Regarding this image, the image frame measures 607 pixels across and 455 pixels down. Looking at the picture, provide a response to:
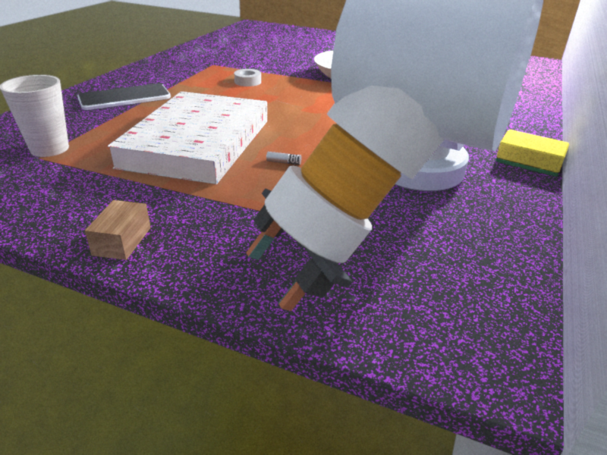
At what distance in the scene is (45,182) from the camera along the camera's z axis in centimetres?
65.7

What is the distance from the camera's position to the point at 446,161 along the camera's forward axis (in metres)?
0.660

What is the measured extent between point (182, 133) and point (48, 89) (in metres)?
0.185

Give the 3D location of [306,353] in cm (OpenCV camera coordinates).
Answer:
(0.2, 11.0, 42.7)

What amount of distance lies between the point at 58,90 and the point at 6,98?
6.6 centimetres

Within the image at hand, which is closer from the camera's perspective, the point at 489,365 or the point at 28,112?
the point at 489,365

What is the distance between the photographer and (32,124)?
2.238ft

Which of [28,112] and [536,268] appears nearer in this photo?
[536,268]

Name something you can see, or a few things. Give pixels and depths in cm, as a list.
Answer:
- block (117,230): 51.4 cm
- battery (284,158): 71.0 cm

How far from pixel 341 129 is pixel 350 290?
215 mm

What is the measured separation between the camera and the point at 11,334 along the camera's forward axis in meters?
1.613

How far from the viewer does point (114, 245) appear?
517mm

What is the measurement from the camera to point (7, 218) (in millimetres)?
585

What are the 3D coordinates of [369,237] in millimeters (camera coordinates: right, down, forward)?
(77, 12, 571)

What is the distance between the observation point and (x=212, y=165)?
25.64 inches

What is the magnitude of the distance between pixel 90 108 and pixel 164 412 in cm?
90.3

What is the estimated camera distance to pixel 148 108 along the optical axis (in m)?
0.880
